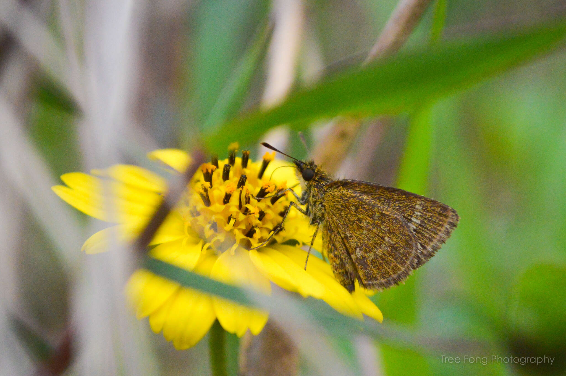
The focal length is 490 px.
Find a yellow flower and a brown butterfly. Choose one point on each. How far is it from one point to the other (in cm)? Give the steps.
Yellow flower: pixel (209, 240), depth ~ 4.0 cm
Brown butterfly: pixel (370, 227), depth ~ 4.6 cm
Offset across the image ~ 1.4 cm
Depth offset = 4.6 - 4.0 = 0.6 cm
Distance = sqrt(offset across the image**2 + depth offset**2) = sqrt(1.4**2 + 0.6**2) = 1.5 cm
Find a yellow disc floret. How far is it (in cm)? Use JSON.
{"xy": [236, 203], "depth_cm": 4.3}
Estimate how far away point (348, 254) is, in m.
0.045
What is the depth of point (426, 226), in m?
0.046
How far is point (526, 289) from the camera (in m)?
0.039
